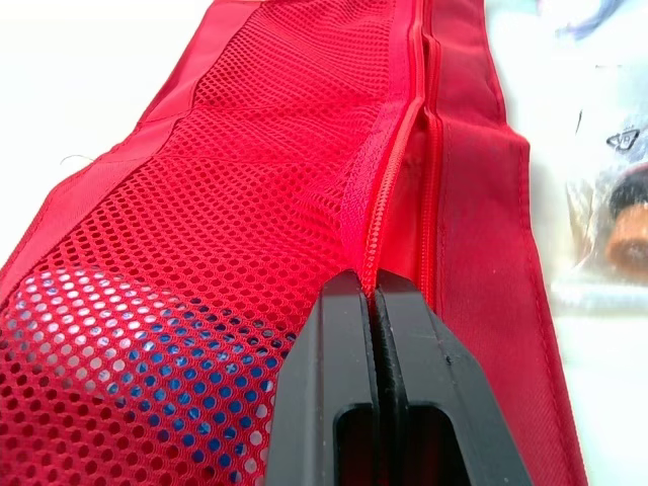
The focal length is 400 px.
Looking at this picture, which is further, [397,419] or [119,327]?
[119,327]

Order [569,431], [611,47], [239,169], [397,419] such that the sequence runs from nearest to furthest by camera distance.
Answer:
[397,419], [569,431], [239,169], [611,47]

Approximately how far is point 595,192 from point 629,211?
14 mm

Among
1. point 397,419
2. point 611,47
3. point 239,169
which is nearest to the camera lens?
point 397,419

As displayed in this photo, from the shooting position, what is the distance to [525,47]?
22.6 centimetres

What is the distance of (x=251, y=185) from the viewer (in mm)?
147

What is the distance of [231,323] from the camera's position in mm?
107

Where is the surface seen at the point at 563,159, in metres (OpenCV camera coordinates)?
(0.101, -0.036, 0.167)

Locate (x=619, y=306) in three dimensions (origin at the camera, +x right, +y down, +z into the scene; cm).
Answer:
(9.3, 2.0, 12.4)

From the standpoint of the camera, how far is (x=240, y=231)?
5.18 inches

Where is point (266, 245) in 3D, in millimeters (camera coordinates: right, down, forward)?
(-18, 1, 125)

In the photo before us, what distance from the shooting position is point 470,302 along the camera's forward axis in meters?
0.120

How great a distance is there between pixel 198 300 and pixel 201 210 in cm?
3.9

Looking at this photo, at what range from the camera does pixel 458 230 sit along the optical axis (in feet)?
0.429

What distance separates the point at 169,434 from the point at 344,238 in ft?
0.213

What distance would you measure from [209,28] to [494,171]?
0.191m

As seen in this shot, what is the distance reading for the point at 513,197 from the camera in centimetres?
14.8

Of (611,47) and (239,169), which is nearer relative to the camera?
(239,169)

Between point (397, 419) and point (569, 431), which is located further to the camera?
point (569, 431)

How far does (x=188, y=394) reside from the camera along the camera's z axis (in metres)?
0.094

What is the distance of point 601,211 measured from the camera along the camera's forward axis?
0.147m

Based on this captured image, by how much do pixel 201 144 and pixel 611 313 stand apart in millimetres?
159

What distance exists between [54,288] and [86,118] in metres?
0.155
